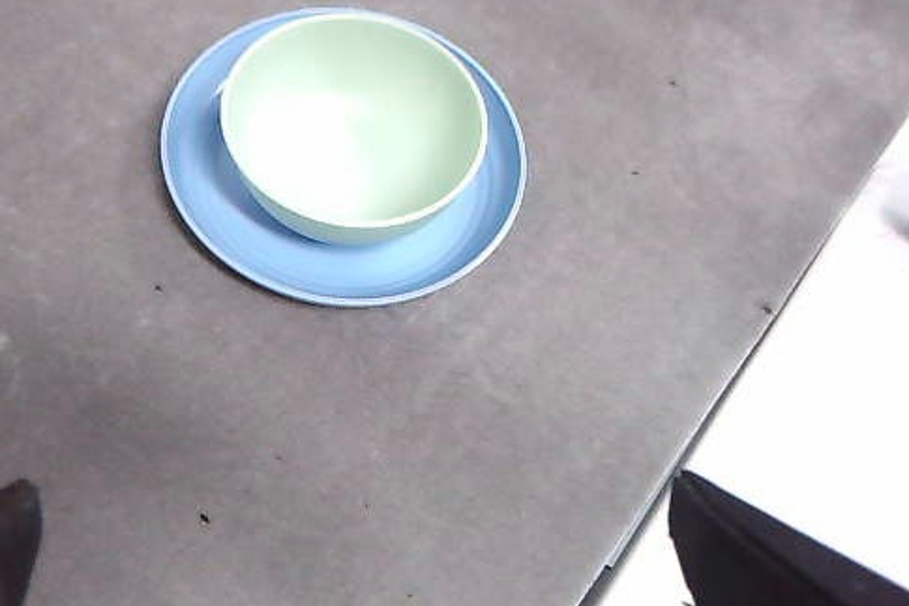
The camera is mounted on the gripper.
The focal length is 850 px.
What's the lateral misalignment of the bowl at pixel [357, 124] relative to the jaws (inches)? left: 0.1
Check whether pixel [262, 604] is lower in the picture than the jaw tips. yes
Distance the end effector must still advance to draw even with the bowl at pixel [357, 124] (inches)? 15.5
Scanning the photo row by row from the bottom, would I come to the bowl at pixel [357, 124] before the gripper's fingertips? no
